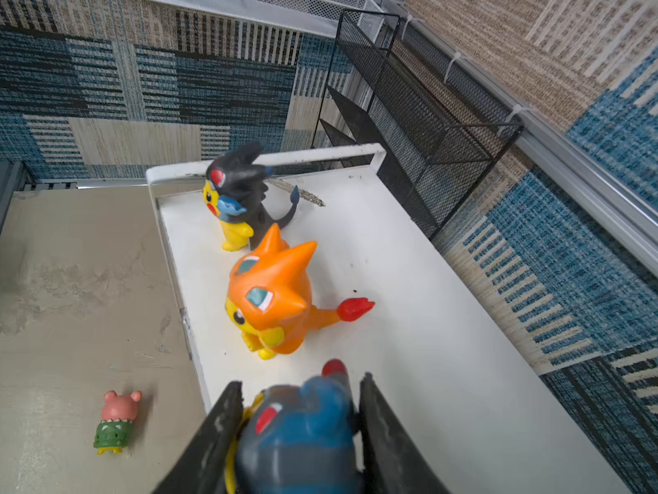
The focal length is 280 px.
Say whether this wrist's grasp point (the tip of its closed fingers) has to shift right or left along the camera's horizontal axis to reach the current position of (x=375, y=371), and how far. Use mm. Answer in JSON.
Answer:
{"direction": "right", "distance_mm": 37}

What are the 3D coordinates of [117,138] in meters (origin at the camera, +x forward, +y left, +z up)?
(0.573, 0.475, 0.228)

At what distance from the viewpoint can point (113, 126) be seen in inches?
21.72

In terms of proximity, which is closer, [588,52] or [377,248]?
[377,248]

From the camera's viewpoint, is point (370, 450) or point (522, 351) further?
point (522, 351)

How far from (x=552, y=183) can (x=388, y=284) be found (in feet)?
1.058

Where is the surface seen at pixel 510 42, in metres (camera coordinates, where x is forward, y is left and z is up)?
(0.405, -0.246, 0.263)

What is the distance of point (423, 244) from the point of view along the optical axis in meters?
0.242

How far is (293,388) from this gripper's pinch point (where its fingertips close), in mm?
20

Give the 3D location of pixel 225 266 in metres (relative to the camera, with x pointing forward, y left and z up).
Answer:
(0.173, 0.067, -0.011)

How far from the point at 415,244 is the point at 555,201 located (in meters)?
0.272

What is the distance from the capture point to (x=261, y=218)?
17.2cm

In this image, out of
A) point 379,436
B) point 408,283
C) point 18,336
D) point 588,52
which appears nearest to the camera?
point 379,436

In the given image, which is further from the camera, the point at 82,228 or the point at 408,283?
the point at 82,228

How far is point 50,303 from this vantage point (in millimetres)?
407

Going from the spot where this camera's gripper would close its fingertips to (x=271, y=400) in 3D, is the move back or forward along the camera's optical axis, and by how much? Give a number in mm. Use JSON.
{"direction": "back", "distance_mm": 20}

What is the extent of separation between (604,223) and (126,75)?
75.1 cm

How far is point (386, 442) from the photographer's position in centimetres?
7.1

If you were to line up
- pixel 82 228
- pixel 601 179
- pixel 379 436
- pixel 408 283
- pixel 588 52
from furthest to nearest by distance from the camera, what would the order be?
1. pixel 82 228
2. pixel 588 52
3. pixel 601 179
4. pixel 408 283
5. pixel 379 436

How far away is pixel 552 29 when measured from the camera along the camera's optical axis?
1.191ft

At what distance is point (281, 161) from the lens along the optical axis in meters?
0.210

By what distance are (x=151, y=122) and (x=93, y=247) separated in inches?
11.05

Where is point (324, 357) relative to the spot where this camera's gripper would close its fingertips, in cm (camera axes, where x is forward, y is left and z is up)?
(6.7, -0.8, -1.0)

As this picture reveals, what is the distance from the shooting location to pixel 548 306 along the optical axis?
16.33 inches

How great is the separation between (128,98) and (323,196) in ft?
1.815

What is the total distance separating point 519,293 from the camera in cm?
44.6

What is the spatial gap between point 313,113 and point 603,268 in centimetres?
62.1
